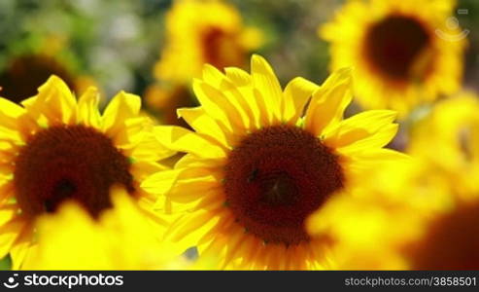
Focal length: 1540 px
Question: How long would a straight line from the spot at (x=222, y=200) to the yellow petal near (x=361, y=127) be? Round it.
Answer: Roughly 12 centimeters.

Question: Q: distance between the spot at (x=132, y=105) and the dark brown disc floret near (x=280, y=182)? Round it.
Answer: Straight line: 12 centimeters.

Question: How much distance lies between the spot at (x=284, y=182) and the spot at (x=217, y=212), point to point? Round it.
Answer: Roughly 5 centimeters in a straight line.

